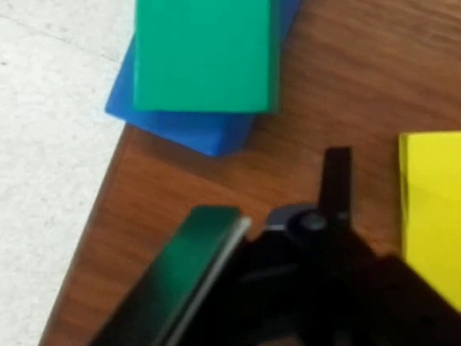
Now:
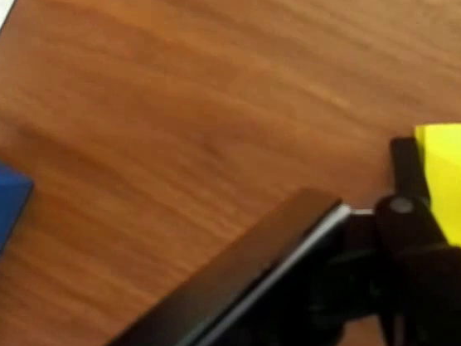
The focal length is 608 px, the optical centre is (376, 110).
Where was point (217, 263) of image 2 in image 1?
on the gripper
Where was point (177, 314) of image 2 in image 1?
on the gripper
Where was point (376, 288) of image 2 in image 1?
on the gripper
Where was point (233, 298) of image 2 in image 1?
on the gripper
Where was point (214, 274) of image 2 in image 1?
on the gripper
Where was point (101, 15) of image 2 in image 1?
out of view
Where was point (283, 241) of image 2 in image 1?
on the gripper
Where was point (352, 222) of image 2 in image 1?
on the gripper
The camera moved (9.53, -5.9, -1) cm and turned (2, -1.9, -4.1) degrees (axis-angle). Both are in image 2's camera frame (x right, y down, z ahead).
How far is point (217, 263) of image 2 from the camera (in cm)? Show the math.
In image 1: it moves with the camera, so can't triangulate
Depth ≈ 10.6 cm
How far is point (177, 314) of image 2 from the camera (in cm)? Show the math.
In image 1: it moves with the camera, so can't triangulate
Depth ≈ 9.3 cm
